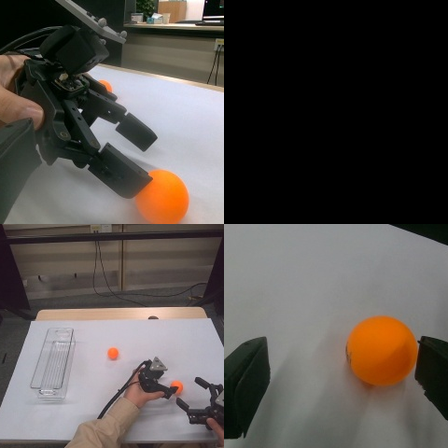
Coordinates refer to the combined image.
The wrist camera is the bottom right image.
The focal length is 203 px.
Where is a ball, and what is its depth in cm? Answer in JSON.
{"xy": [382, 350], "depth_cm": 10.2}
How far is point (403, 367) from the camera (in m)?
0.105
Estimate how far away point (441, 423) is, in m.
0.120
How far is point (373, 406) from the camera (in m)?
0.120
